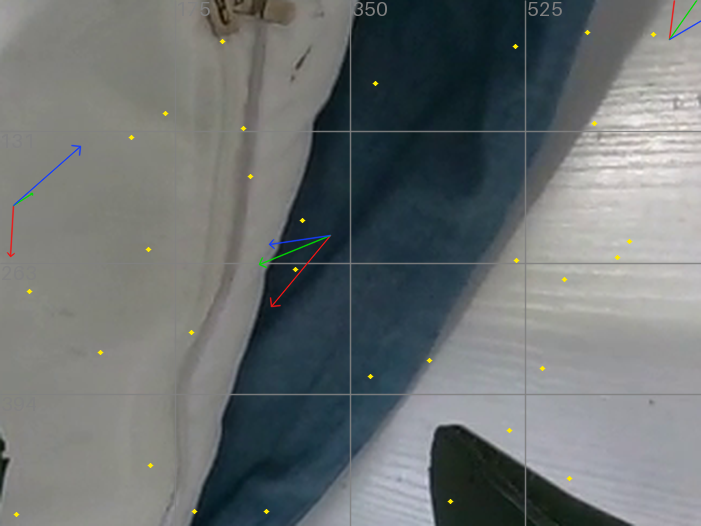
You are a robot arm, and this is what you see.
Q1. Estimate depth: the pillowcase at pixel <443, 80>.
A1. Approx. 26.8 cm.

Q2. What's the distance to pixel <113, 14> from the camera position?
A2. Approx. 15.8 cm.

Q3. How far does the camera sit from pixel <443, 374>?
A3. Approx. 28.8 cm.

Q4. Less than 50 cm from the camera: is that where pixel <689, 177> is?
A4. Yes.

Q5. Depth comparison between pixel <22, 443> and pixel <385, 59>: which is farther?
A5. Pixel <385, 59>.

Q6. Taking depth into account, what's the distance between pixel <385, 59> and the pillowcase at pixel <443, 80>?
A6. Approx. 2.1 cm.

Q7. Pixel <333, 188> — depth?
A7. Approx. 29.2 cm.

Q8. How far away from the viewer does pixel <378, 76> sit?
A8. Approx. 27.8 cm.

